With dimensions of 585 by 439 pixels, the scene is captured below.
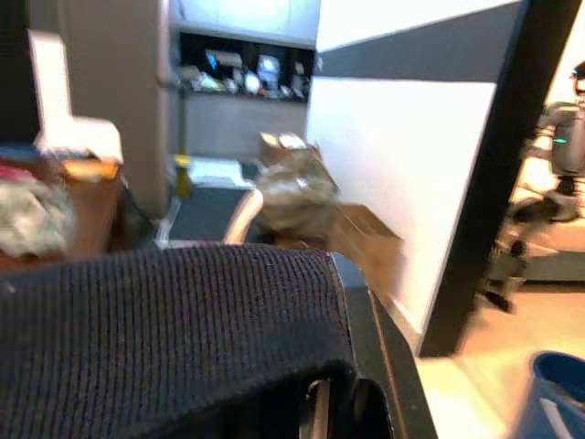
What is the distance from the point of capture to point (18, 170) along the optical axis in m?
0.89

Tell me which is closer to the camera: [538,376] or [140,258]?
[140,258]

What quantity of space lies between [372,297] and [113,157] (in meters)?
1.33

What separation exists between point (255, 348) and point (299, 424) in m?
0.01

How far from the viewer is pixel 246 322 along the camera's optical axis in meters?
0.06

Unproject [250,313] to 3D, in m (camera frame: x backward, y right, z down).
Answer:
(-0.065, -0.007, 0.017)

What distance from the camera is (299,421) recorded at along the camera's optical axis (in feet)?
0.21

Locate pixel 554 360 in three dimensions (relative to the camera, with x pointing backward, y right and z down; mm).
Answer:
(-1020, 723, 398)

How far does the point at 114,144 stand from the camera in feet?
4.09

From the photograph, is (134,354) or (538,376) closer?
(134,354)

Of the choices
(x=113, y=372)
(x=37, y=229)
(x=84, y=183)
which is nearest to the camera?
(x=113, y=372)

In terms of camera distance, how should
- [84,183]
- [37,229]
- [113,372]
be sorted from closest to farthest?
1. [113,372]
2. [37,229]
3. [84,183]

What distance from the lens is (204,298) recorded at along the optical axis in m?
0.06

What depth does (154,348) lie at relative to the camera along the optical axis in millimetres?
60

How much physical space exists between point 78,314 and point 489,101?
1.21 m

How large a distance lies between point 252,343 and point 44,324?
0.110ft

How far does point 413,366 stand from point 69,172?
40.18 inches

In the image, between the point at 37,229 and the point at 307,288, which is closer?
the point at 307,288

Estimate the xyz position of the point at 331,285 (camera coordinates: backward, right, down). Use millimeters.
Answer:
(-72, 8, 13)

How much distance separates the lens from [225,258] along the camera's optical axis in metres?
0.07

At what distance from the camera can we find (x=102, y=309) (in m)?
0.06

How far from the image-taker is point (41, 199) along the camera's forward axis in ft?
2.14
